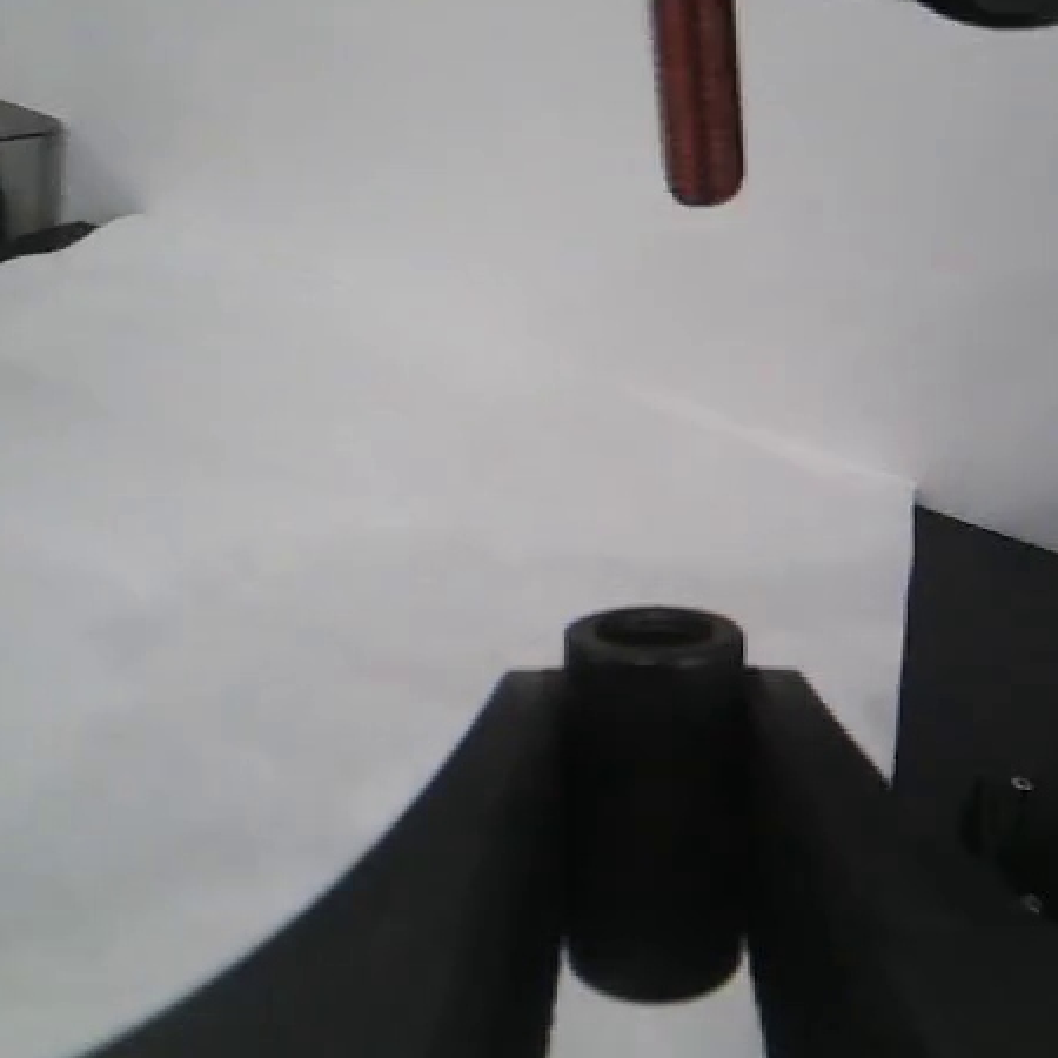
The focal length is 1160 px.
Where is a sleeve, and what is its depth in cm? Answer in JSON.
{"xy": [654, 814], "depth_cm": 10.1}
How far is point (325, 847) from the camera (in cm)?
38.0
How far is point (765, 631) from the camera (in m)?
0.56
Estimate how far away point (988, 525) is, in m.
0.75
